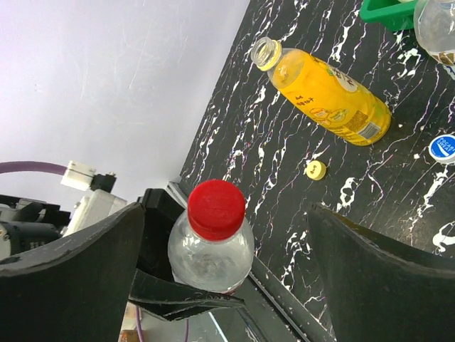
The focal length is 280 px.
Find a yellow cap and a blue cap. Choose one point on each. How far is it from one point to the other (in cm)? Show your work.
Yellow cap: at (316, 169), depth ≈ 44.0 cm
Blue cap: at (441, 149), depth ≈ 30.5 cm
Difference across the image ≈ 10.0 cm
Depth difference = 44.0 − 30.5 = 13.5 cm
Distance = √(difference across the image² + depth difference²) = √(10.0² + 13.5²) = 16.8 cm
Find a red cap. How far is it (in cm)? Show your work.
Location: (215, 202)
Opposite edges: (216, 180), (216, 240)
Size in the image = 240 − 180 = 60 px
Actual size ≈ 3.1 cm
Distance from the camera = focal length × actual size ÷ size in the image = 280 × 3.1 ÷ 60 = 14.5 cm
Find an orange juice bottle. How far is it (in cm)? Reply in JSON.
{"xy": [324, 92], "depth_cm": 30.2}
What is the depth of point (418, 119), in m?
0.35
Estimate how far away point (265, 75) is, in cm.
63.1
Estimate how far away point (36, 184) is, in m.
0.74
